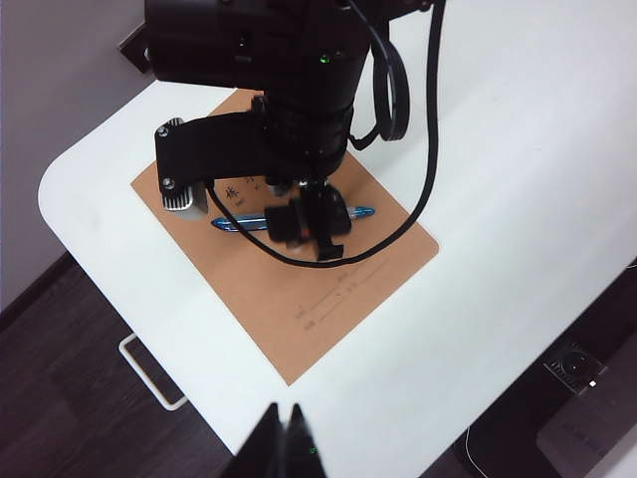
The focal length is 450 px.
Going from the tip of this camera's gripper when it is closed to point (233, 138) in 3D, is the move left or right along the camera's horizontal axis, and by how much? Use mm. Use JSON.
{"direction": "left", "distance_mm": 54}

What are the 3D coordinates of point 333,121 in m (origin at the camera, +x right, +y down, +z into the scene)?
(0.004, -0.072, 0.273)

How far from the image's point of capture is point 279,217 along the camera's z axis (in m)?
0.32

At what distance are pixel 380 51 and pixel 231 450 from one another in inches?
13.32

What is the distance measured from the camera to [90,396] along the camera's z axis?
115.1 cm

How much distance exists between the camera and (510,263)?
1.258 feet

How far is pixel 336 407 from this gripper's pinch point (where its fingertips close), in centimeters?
30.6

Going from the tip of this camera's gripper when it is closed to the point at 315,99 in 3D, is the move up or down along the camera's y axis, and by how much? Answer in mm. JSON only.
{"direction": "up", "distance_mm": 116}

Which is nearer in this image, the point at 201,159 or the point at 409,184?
the point at 201,159

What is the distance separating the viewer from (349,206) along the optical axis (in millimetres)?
414

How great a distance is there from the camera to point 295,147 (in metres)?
0.29

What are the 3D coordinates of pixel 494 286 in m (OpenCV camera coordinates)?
(0.141, 0.039, 0.382)

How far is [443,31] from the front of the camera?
0.43 metres

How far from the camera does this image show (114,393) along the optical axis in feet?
3.75

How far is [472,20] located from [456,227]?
0.658ft

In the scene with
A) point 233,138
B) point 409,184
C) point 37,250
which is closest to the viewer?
point 233,138

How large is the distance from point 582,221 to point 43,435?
132.2cm

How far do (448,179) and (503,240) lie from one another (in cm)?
7.1

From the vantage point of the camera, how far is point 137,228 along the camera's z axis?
0.45 metres

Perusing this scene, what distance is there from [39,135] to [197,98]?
0.57 meters

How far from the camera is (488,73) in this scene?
417 millimetres

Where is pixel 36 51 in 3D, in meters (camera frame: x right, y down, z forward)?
(-0.467, -0.304, 0.727)

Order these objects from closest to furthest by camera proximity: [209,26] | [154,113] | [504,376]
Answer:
[209,26], [504,376], [154,113]

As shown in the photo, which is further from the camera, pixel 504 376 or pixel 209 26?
pixel 504 376

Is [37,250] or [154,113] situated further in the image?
[37,250]

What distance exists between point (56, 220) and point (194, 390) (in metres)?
0.23

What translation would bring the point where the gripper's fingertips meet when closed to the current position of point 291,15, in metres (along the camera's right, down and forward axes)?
(-0.007, -0.140, 0.112)
